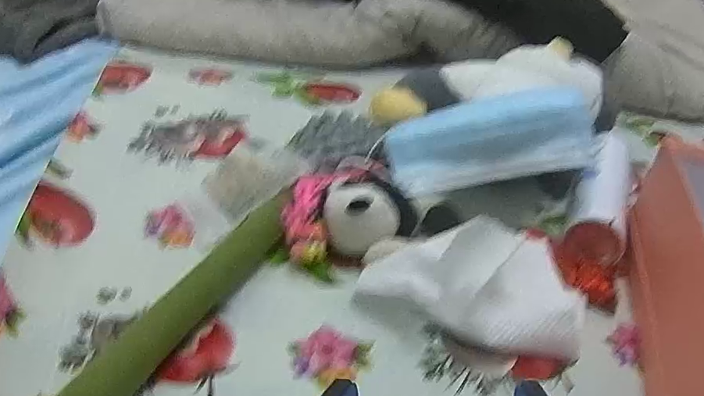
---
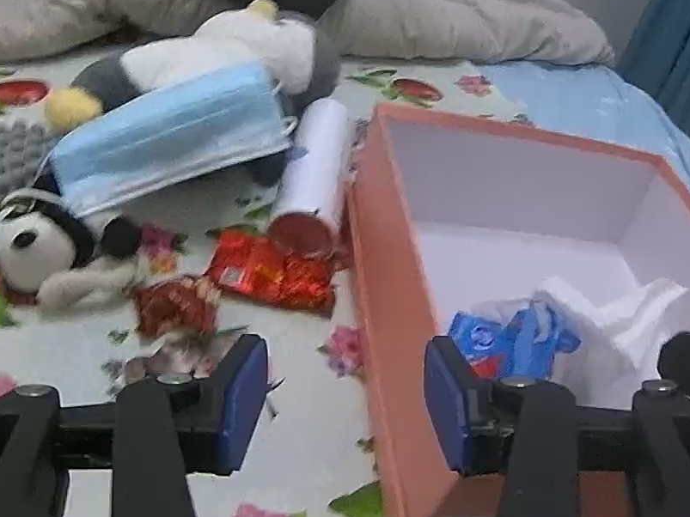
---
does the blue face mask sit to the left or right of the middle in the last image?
Left.
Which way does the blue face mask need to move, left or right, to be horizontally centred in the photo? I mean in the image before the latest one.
Left.
